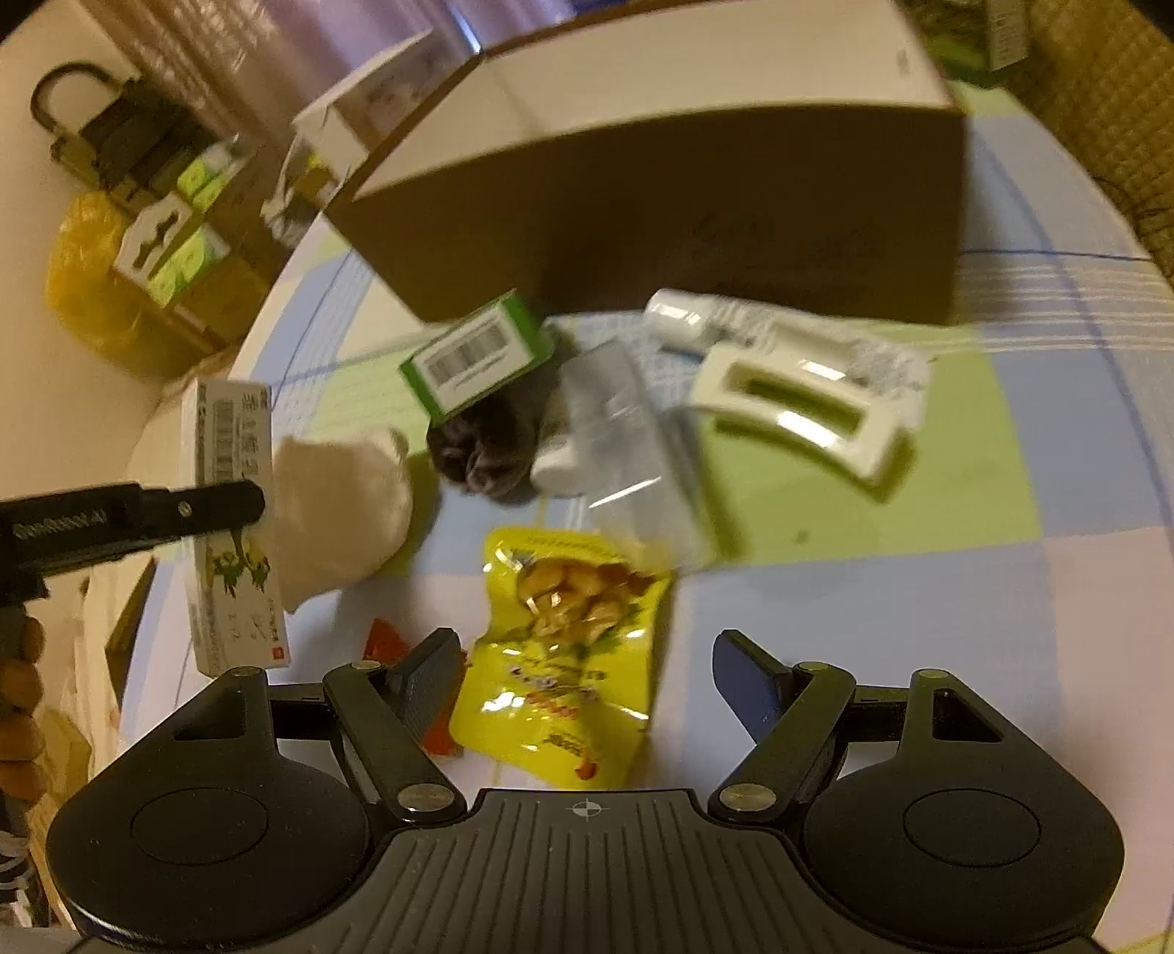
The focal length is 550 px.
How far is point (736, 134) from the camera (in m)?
0.169
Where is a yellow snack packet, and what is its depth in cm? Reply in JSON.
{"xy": [556, 690], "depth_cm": 20.6}
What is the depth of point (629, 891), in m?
0.043
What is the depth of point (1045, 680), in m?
0.141
